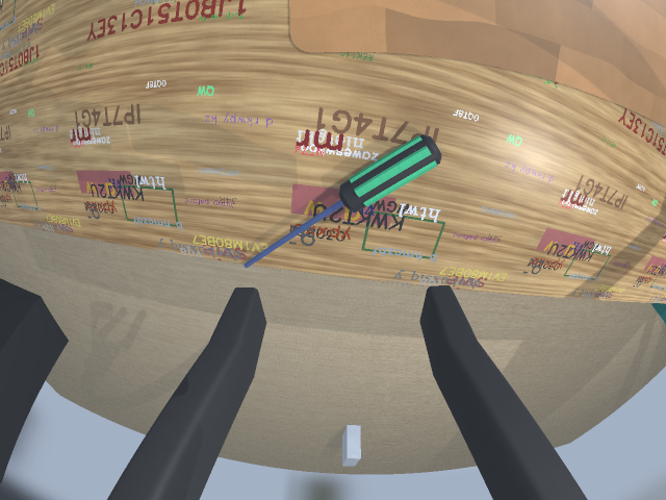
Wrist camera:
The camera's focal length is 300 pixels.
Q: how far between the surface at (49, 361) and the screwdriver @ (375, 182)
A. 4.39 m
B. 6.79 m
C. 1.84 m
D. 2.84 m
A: D
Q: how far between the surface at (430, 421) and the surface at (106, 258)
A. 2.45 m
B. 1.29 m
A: A
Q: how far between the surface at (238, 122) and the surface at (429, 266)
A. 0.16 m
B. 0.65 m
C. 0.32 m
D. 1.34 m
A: A
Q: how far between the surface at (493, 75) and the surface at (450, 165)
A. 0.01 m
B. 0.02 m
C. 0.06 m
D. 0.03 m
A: C
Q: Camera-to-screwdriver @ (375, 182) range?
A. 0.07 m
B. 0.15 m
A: B
